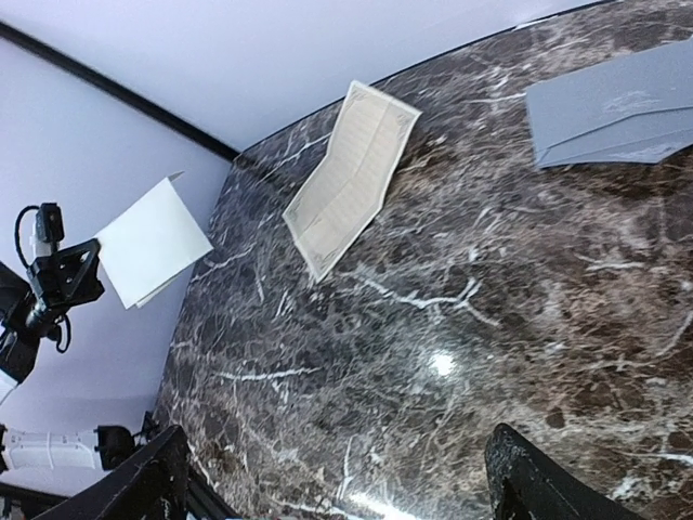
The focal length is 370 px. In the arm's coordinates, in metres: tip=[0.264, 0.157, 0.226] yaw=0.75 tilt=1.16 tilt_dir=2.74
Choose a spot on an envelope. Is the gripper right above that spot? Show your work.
Envelope: at (622, 108)
Spot straight below the gripper: (536, 439)
Gap right in the picture ≈ 0.169 m
Gap up in the picture ≈ 0.251 m
Picture right, in the arm's axes = (cos(yaw), sin(yaw)) = (cos(0.75), sin(0.75)) = (0.732, 0.682)
Picture up, in the arm's axes = (-sin(yaw), cos(yaw)) = (-0.682, 0.732)
Move = gap right × picture right + gap up × picture up = 0.169 × (0.732, 0.682) + 0.251 × (-0.682, 0.732) = (-0.047, 0.299) m
Goal = tip + move = (0.264, 0.157) + (-0.047, 0.299) = (0.217, 0.456) m
Distance to move = √((-0.047)² + 0.299²) = 0.303 m
Lined up (within 0.02 m)? 0.303 ≥ 0.02, so no
